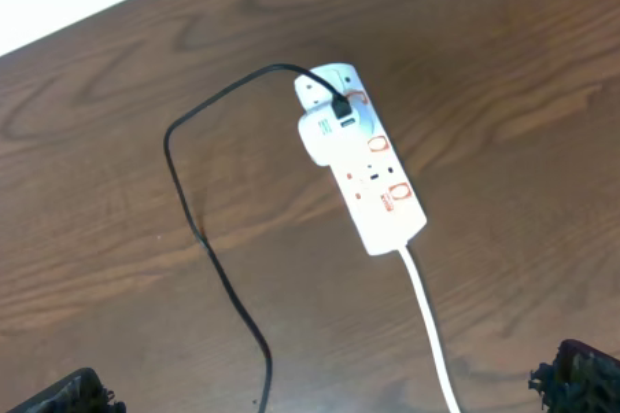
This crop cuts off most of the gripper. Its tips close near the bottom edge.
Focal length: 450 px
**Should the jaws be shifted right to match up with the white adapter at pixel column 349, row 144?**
yes

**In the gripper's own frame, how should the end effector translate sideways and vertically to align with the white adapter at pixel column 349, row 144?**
Right: 0.033 m, then down: 0.034 m.

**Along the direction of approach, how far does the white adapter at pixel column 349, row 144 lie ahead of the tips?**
About 0.359 m.

